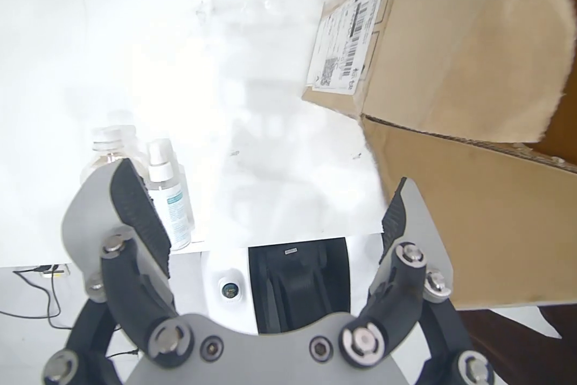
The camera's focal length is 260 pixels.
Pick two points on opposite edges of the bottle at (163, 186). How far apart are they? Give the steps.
Real span ≈ 13.8 cm
Opposite edges: (148, 146), (187, 244)
Span in pixels = √((187 − 148)² + (244 − 146)²) = 105 px
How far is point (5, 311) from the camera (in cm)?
101.2
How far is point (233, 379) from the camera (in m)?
0.052
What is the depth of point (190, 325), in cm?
6.1
